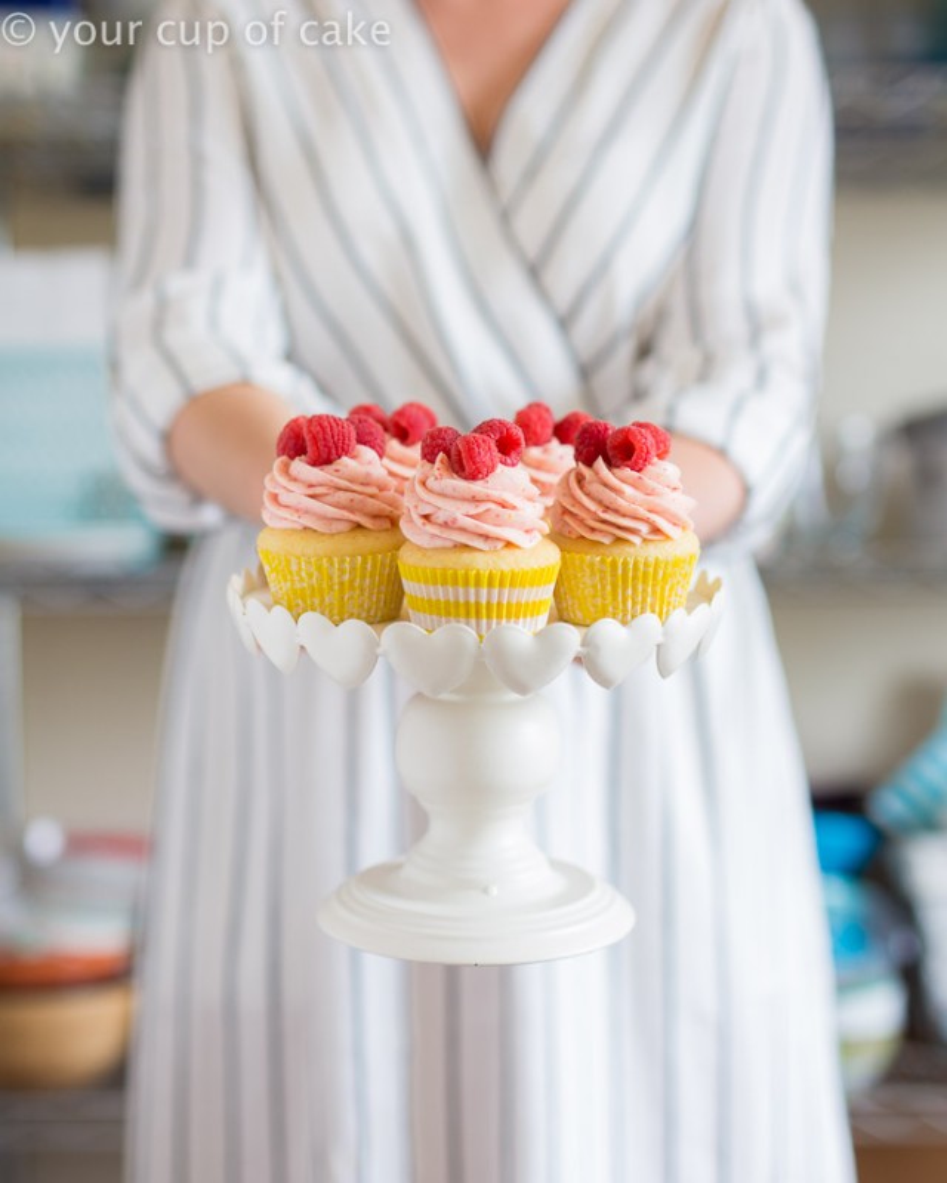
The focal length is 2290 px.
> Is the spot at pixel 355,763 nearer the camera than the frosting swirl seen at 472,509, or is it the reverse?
The frosting swirl seen at 472,509
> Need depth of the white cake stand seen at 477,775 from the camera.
Approximately 995 millimetres
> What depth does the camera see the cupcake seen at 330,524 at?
Approximately 1005 millimetres
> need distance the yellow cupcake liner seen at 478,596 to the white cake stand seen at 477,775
Approximately 81 millimetres
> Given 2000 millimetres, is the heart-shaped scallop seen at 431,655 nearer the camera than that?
Yes
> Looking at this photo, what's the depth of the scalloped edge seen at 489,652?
Approximately 944 millimetres
